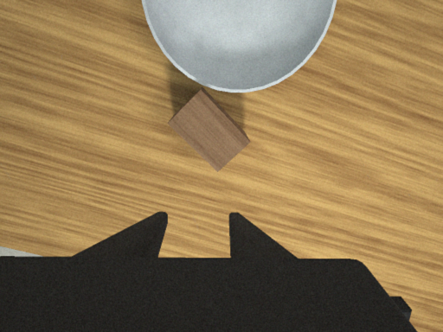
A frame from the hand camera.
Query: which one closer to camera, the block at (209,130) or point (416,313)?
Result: The block at (209,130)
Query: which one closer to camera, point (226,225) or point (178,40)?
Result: Point (178,40)
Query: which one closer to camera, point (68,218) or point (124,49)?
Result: Point (124,49)
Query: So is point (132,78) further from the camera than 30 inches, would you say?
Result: No
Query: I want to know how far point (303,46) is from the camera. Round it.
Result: 11 inches
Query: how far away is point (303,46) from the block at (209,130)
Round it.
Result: 5 inches
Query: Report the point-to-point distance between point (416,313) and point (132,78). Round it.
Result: 22 inches
